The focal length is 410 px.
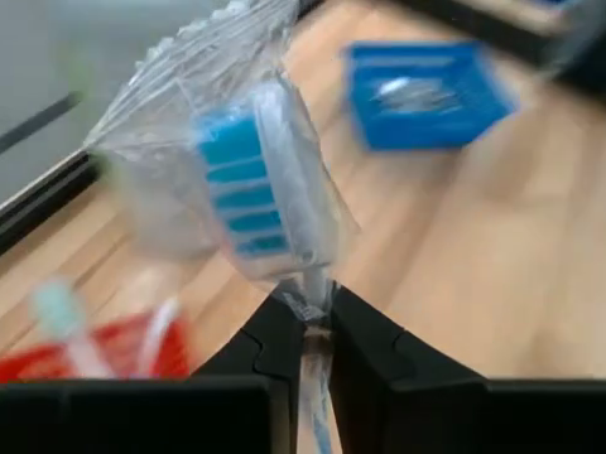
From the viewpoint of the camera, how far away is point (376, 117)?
1.262 feet

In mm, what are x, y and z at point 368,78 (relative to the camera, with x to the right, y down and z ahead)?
(72, -167, 466)

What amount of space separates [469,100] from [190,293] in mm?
366

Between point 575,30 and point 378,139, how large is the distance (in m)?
0.365

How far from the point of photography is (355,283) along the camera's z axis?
1.124 ft

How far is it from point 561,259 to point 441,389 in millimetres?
417

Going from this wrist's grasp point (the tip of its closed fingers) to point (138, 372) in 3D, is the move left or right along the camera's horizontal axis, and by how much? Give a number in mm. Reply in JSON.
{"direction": "left", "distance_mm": 96}

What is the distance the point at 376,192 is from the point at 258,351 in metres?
0.349

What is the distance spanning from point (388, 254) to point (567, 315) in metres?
0.159

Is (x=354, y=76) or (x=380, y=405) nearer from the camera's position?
(x=380, y=405)

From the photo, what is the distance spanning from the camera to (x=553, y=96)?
54.2cm

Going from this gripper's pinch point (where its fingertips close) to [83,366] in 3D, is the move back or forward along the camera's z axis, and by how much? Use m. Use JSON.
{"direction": "forward", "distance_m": 0.105}

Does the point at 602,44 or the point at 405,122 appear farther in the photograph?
the point at 602,44

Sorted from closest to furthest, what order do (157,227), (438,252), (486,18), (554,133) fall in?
(157,227) < (438,252) < (554,133) < (486,18)

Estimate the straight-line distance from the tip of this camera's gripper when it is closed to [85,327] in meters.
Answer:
0.176

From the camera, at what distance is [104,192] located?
0.349m

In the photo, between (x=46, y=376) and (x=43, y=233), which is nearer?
(x=46, y=376)

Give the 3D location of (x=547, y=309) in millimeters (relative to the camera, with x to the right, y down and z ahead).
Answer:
(207, 70, 361)

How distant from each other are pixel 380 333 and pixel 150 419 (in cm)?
4.8

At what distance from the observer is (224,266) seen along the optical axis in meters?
0.329

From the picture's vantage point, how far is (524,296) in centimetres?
36.4

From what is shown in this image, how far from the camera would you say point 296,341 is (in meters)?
0.073

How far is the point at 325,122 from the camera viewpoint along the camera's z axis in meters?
0.445

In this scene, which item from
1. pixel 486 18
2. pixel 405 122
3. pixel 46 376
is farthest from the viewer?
pixel 486 18

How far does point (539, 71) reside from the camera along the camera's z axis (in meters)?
0.565

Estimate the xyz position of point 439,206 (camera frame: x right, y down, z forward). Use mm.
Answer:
(131, -20, 405)

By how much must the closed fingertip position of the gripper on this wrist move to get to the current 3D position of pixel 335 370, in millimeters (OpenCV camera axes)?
(4, 10, -25)
